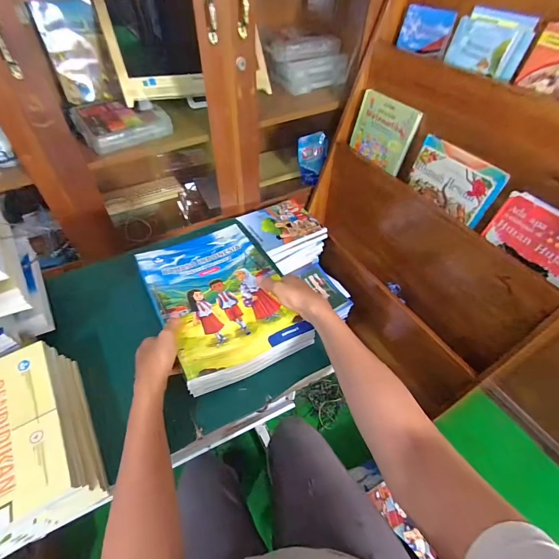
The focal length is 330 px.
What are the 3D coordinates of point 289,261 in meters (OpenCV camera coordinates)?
(0.031, -0.058, 1.226)

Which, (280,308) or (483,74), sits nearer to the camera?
(280,308)

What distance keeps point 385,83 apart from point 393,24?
0.140 meters

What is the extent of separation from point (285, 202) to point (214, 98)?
41.2cm

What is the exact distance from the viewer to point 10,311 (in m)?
0.415

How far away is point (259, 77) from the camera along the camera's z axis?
3.646ft

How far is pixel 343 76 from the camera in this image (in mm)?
1122

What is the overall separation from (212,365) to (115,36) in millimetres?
938

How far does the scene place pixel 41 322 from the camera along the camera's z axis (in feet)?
1.543

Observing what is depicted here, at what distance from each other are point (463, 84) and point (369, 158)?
0.304 m

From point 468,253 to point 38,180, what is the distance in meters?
1.106

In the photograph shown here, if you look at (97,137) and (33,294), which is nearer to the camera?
(33,294)

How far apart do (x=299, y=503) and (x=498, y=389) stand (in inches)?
35.43

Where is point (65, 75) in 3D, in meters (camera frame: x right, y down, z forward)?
(-0.625, -0.584, 0.959)

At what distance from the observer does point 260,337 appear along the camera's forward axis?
0.478m

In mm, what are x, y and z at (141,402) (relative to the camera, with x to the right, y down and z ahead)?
(-163, 147, 363)

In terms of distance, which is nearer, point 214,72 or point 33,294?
point 33,294

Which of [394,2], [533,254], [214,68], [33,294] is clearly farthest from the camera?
[394,2]

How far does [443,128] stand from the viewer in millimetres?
931

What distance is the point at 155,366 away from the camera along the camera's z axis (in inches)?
15.67

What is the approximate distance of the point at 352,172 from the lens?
3.779ft

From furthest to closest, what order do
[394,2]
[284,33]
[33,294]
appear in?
[284,33]
[394,2]
[33,294]

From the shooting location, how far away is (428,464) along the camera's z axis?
0.325 meters
